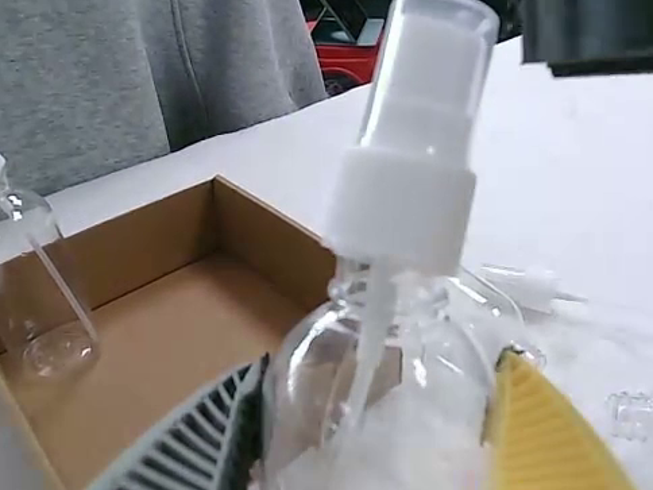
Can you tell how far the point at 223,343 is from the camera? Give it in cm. The camera is 34.8 cm from the point at 223,343.
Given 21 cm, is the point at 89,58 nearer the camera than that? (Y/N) N
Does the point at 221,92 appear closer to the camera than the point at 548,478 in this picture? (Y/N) N
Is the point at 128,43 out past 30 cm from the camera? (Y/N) Y
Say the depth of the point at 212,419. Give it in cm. Looks like 10.6 cm.
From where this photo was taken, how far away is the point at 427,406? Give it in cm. I'd say 10.8 cm.
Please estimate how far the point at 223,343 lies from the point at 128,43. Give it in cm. The distance is about 29.2 cm.
